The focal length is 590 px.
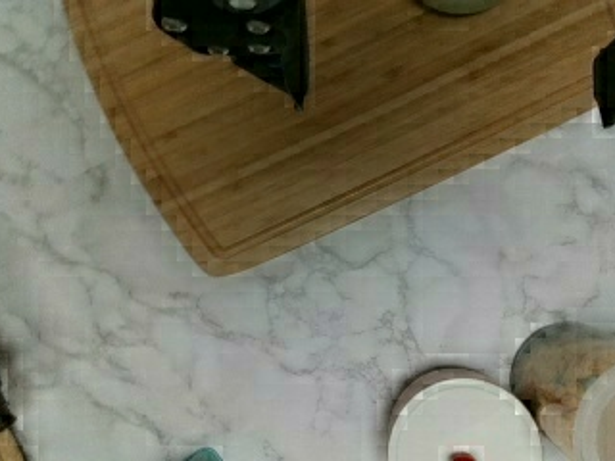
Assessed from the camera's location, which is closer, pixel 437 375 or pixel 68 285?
pixel 437 375

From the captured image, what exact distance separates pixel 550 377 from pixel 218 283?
0.269 m

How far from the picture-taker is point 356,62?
1.597 ft

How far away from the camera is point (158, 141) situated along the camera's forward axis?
1.612ft

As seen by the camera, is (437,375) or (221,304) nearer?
(437,375)

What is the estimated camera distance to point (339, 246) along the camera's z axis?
49.5cm

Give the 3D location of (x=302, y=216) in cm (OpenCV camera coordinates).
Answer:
(-0.4, -1.2, 48.8)

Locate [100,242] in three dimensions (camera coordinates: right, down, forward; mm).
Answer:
(-173, 10, 508)

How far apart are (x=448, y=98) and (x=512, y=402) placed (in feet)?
0.796

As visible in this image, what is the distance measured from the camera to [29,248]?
511mm

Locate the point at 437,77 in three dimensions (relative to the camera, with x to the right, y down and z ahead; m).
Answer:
(0.107, -0.126, 0.485)

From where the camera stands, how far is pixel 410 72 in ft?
1.594

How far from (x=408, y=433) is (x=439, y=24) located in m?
0.325

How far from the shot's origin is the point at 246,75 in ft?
1.604

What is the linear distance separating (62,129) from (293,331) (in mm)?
257

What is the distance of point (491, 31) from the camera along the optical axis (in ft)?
1.588

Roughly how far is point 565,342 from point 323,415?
20.2 centimetres

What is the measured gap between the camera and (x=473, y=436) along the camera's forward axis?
428 mm

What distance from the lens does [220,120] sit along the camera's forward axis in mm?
489

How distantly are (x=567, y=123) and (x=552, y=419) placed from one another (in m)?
0.239
